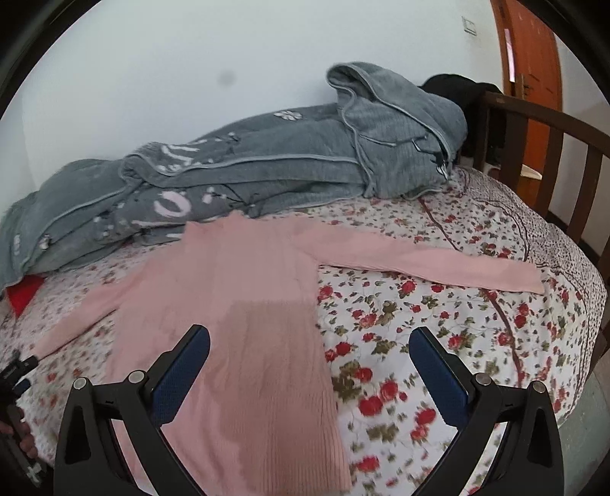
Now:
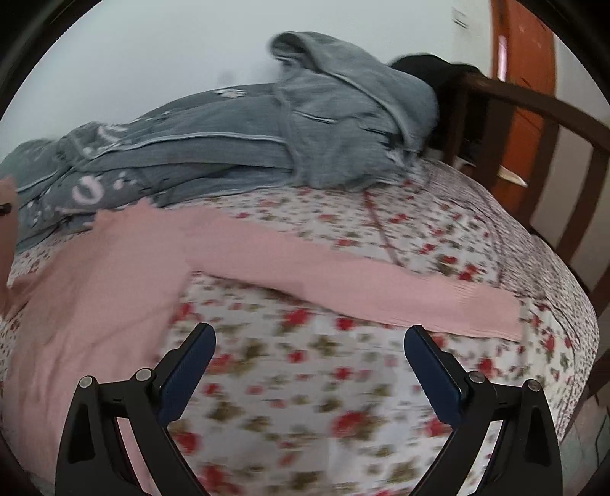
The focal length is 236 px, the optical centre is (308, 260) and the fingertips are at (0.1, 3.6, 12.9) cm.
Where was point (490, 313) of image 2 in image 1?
[521, 277]
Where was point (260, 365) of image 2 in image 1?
[396, 316]
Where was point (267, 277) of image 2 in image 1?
[376, 264]
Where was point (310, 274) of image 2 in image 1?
[404, 260]
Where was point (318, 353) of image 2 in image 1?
[427, 306]
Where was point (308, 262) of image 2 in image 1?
[400, 253]
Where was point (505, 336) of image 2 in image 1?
[533, 290]
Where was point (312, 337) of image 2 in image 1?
[422, 297]
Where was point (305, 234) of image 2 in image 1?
[391, 234]
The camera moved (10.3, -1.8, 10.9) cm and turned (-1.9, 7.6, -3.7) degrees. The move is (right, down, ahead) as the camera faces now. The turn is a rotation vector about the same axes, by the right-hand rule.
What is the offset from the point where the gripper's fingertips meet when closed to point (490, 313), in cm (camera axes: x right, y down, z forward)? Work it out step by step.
Match in image 1: (521, 277)
Lens distortion: large, but it has little effect on this depth
Corrected for the turn = (521, 277) rotated by (1.9, -7.6, 3.7) degrees = (468, 279)
Disparity in y = 279 - 313 = -34 px
Pixels from centre = 279 - 260 = 19 px
Depth = (focal length × move down - pixels from centre × move ahead) / disparity = (236 × (-1.8) - 19 × 10.9) / (-34) = (-424.8 - 207.1) / (-34) = -631.9 / (-34) = 18.6 cm
Right of the camera ≈ 18.7 cm
Down from the camera ≈ 5.6 cm
From the fingertips = (right, down, depth) - fingertips = (18.7, 5.6, 18.6) - (0.1, 3.6, 12.9) = (18.6, 2.0, 5.7) cm
Between the fingers? no
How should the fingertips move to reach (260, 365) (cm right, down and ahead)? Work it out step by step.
Match in image 1: (396, 316)
Lens distortion: too large to triangulate
Depth by eye ≈ 16.9 cm
Right of the camera ≈ -3.8 cm
Down from the camera ≈ 8.2 cm
From the fingertips = (right, down, depth) - fingertips = (-3.8, 8.2, 16.9) - (0.1, 3.6, 12.9) = (-3.9, 4.6, 4.0) cm
Between the fingers? no
